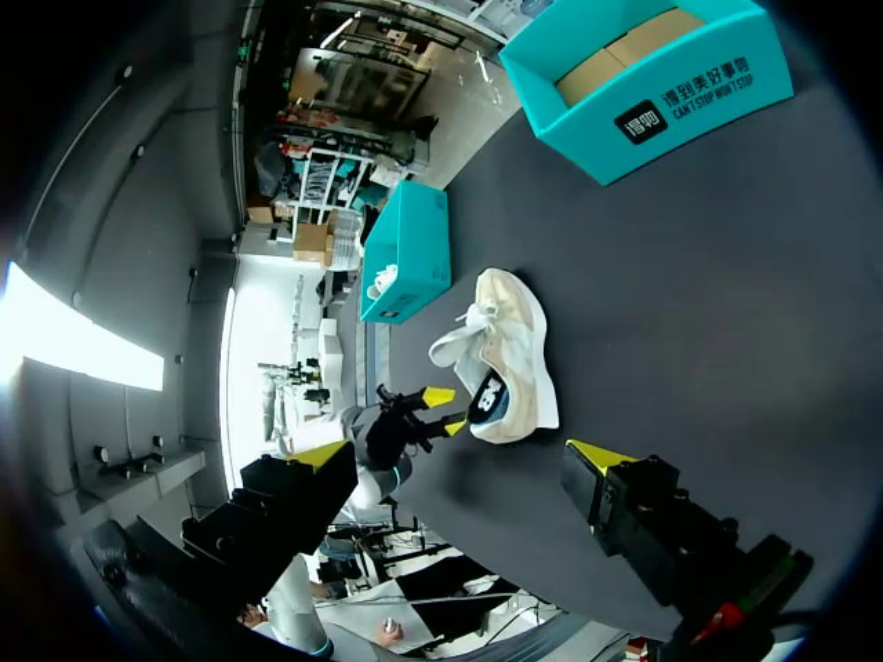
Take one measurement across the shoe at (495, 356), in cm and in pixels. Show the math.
Physical size ≈ 16.2 cm
Edges: (435, 364), (543, 350)
Size in the image = √((543 − 435)² + (364 − 350)²) = 109 px
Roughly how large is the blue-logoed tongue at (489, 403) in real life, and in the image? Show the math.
Physical size ≈ 6.7 cm
Edges: (480, 424), (501, 381)
Size in the image = √((501 − 480)² + (424 − 381)²) = 48 px
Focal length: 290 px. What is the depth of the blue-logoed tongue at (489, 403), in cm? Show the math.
Depth = focal length × physical size ÷ size in the image = 290 × 6.7 ÷ 48 = 40.5 cm
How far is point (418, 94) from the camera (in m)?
3.531
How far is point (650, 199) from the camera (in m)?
0.275
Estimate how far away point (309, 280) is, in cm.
430.1
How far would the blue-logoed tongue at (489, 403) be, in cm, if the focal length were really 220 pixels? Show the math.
Depth = focal length × physical size ÷ size in the image = 220 × 6.7 ÷ 48 = 30.7 cm
